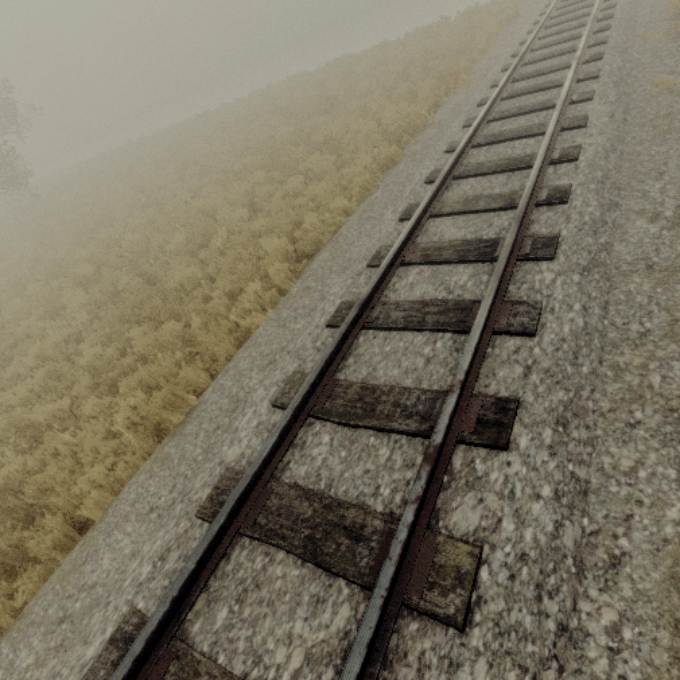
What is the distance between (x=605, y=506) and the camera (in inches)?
113

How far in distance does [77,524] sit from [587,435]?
5707mm

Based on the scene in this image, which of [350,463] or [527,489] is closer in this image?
[527,489]

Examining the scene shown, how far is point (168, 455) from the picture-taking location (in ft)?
17.0

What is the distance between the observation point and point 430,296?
16.5 feet

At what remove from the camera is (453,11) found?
31326 millimetres

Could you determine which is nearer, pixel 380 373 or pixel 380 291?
pixel 380 373

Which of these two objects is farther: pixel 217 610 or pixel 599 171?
pixel 599 171

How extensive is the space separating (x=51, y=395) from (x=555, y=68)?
12.3m

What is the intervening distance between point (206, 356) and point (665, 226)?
617 cm

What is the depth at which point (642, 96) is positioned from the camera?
22.7 ft

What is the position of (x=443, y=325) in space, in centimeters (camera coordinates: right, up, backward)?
(112, 17, -450)

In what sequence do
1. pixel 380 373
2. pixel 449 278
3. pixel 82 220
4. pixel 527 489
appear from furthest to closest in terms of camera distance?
1. pixel 82 220
2. pixel 449 278
3. pixel 380 373
4. pixel 527 489

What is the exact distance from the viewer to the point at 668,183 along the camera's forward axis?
495 cm

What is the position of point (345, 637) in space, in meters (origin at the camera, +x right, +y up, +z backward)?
(0.05, -1.88, -2.90)

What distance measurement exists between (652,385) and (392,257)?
3.27 meters

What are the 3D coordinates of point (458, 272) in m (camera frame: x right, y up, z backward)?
(1.47, 0.84, -5.15)

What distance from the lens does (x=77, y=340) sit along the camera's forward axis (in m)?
9.80

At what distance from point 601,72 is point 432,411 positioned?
28.7ft

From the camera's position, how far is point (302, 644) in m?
2.98

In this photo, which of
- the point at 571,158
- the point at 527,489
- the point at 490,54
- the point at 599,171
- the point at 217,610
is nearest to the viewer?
the point at 527,489

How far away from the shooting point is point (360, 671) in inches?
99.8

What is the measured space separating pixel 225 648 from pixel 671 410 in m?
3.63
